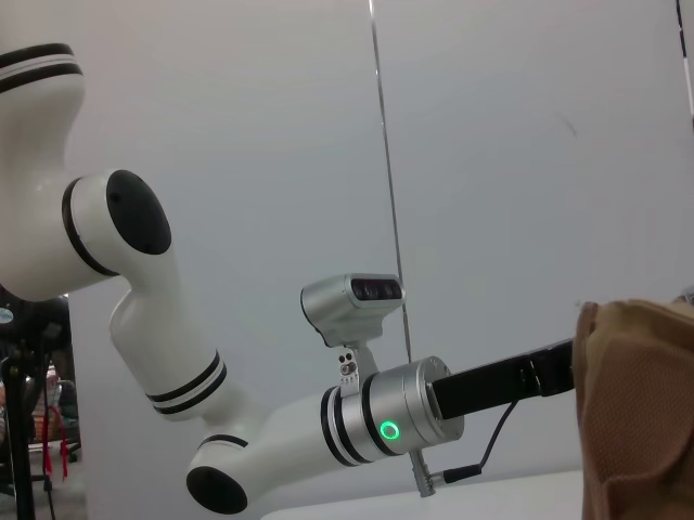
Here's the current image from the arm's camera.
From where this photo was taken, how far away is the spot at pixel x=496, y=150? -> 824 mm.
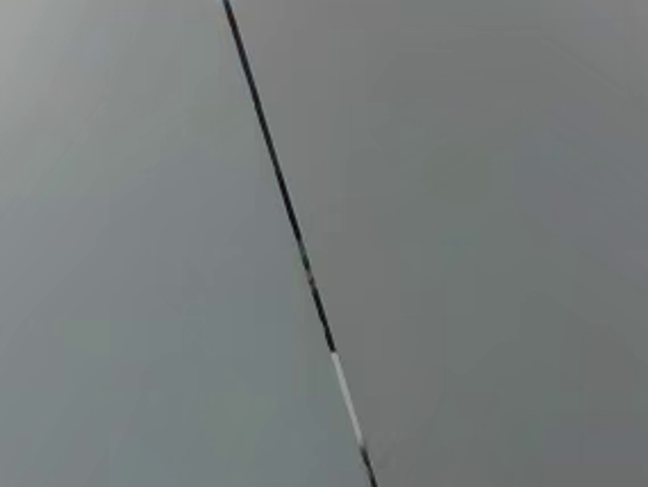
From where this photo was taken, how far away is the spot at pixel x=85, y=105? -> 973 mm.
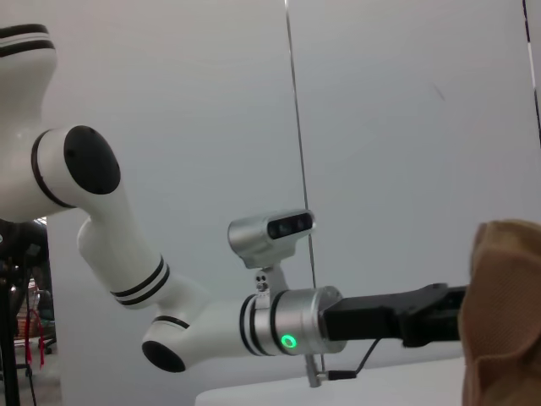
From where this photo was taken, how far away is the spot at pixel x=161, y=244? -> 786 mm.
